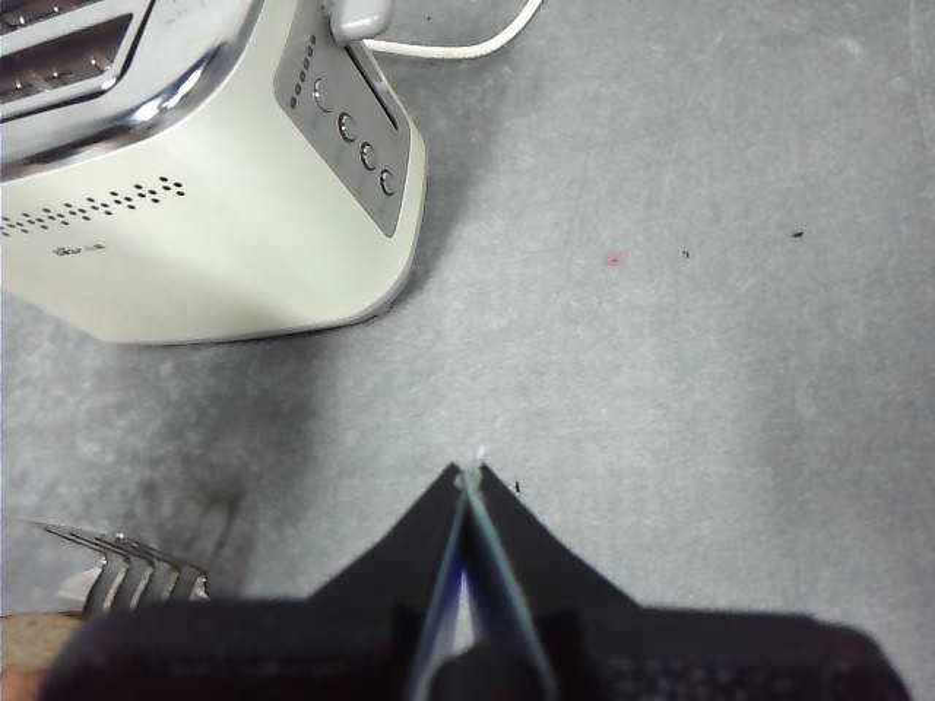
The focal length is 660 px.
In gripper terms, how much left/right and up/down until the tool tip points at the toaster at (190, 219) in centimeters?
For a straight-on approach to the toaster at (190, 219), shift the end effector 12.5 cm to the left and 2.1 cm up.
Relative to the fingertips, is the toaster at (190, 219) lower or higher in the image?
The toaster at (190, 219) is higher in the image.
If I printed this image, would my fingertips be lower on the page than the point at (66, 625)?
No.
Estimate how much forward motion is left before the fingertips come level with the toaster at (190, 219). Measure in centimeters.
Moving straight along its axis, the tool tip reaches the level of the toaster at (190, 219) after 17.3 cm.
